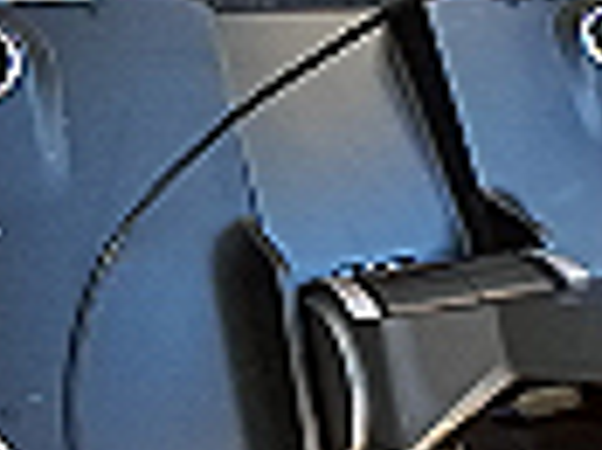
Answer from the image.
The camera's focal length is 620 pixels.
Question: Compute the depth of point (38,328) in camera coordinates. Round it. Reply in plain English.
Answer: 37 cm, roughly.

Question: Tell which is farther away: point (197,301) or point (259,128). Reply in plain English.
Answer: The more distant is point (259,128).

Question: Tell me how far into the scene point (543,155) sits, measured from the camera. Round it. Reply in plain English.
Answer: Somewhere near 56 cm.

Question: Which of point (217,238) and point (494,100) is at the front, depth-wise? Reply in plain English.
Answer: Pretty sure it's point (217,238).

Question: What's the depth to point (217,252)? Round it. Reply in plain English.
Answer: 42 cm from the camera.

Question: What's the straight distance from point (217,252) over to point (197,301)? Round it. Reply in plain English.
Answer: 4 cm

